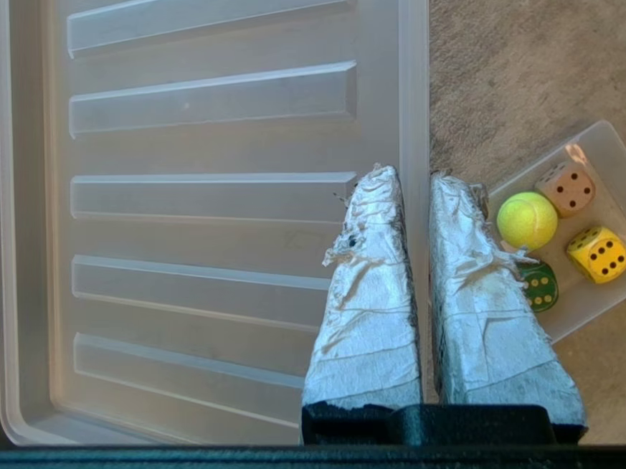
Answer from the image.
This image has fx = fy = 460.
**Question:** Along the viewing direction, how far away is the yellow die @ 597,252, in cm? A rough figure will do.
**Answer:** The camera is separated from the yellow die @ 597,252 by 50 centimetres.

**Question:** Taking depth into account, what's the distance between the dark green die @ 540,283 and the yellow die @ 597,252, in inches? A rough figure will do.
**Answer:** The distance of the dark green die @ 540,283 from the yellow die @ 597,252 is about 3 inches.

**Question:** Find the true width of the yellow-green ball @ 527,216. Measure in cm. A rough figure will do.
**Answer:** The span of the yellow-green ball @ 527,216 from edge to edge is 6 centimetres.

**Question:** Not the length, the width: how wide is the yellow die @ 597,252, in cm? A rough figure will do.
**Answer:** A grasp on the yellow die @ 597,252 requires a jaw opening of about 5 centimetres.

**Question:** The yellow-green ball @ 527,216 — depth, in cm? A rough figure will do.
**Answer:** The distance from the camera to the yellow-green ball @ 527,216 is 49 centimetres.

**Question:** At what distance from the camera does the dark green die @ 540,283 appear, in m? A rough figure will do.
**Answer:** From where the picture was taken, the dark green die @ 540,283 is about 0.51 metres away.

